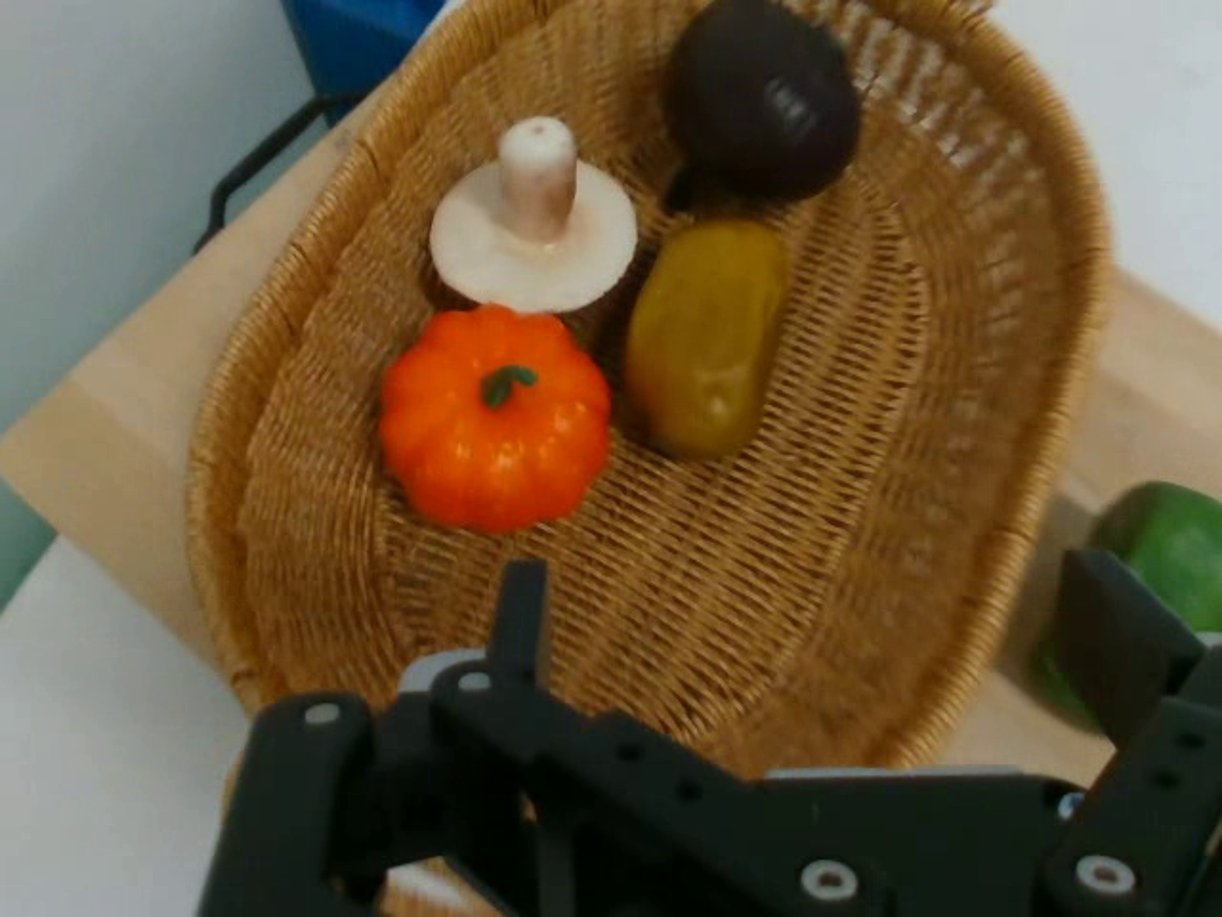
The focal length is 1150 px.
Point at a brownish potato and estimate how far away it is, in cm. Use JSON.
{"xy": [705, 339], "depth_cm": 40.9}
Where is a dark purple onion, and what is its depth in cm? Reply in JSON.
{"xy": [762, 98], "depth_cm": 42.2}
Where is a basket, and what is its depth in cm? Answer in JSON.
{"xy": [1041, 480], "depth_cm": 37.0}
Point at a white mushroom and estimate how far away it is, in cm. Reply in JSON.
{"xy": [531, 218], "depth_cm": 42.2}
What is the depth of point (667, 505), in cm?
43.9
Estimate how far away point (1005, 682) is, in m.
0.423
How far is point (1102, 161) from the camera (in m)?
0.510
